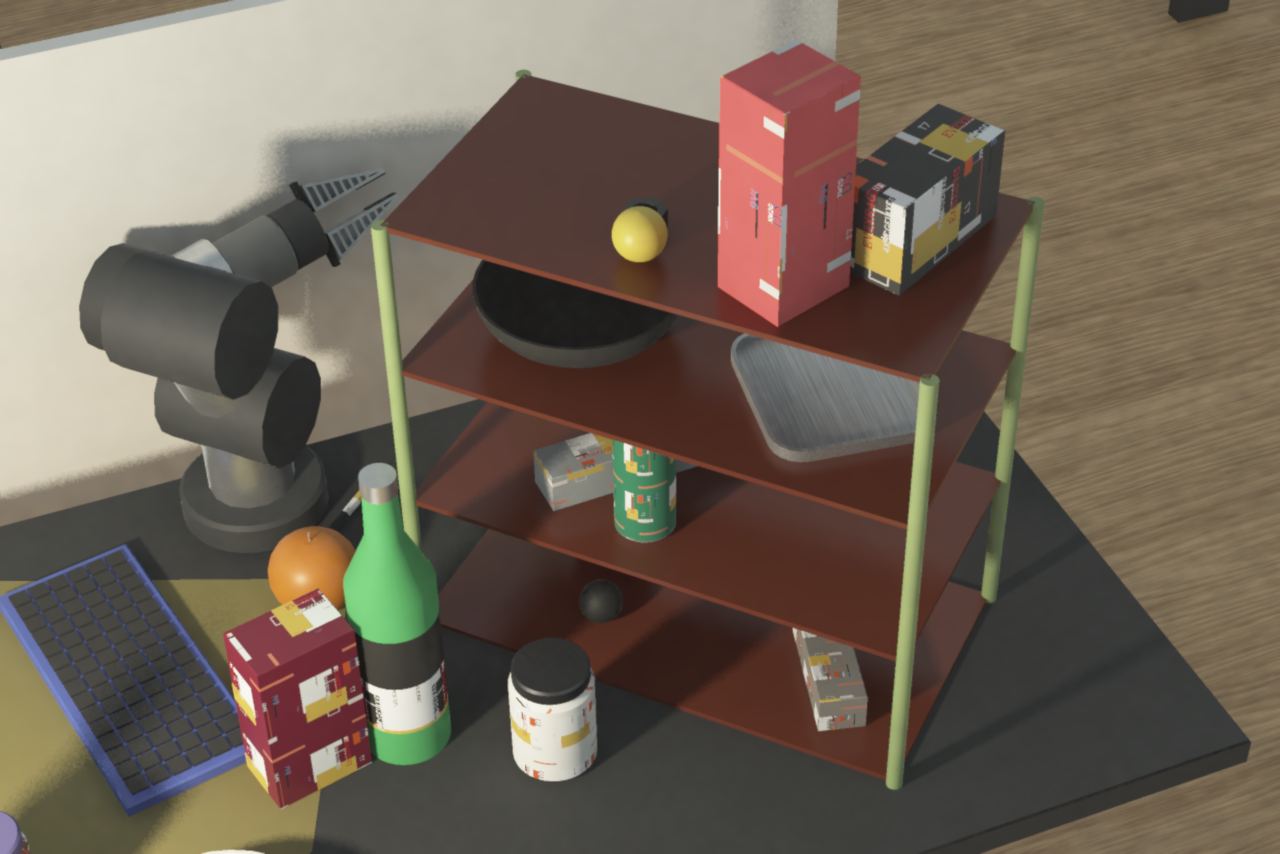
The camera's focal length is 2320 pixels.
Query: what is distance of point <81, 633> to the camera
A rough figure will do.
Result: roughly 2.1 m
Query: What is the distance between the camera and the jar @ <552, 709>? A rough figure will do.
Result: roughly 1.9 m
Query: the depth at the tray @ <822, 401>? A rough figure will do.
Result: roughly 1.9 m
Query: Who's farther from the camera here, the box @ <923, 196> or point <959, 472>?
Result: point <959, 472>
